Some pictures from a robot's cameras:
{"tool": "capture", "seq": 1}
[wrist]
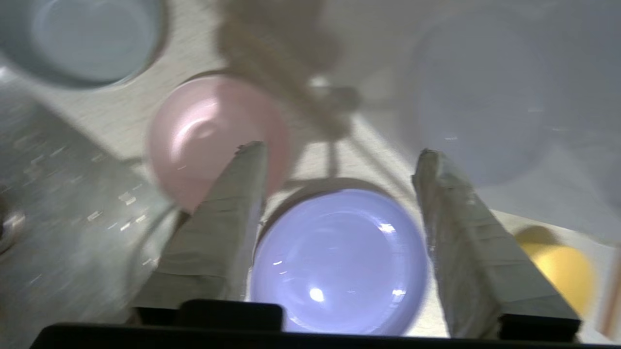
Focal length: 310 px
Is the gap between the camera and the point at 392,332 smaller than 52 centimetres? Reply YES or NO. YES
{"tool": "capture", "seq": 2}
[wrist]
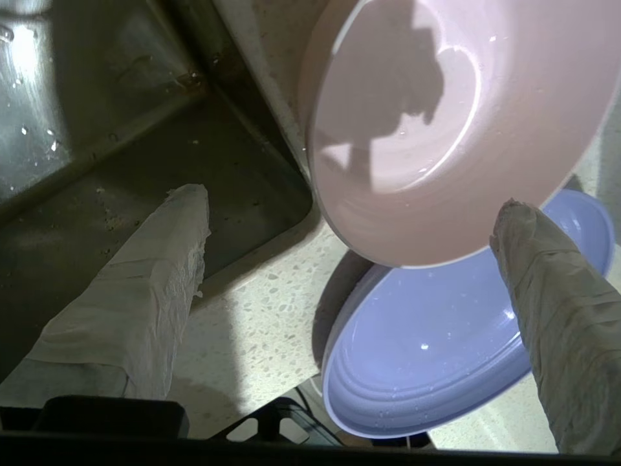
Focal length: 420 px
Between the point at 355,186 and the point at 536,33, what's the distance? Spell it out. Ten centimetres
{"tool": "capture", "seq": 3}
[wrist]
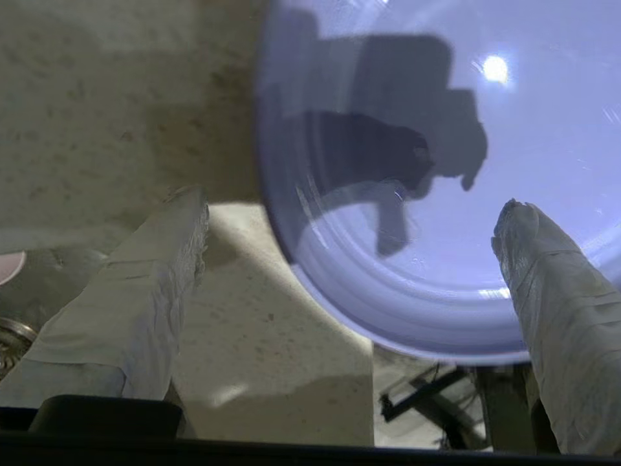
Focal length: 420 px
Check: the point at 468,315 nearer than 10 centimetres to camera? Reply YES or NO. NO
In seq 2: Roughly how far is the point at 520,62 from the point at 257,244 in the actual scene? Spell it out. Fifteen centimetres
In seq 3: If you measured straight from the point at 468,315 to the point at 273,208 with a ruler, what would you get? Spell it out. Eleven centimetres
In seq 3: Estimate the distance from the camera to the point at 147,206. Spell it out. Fifteen centimetres
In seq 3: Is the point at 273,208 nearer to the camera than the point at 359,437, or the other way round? The point at 273,208
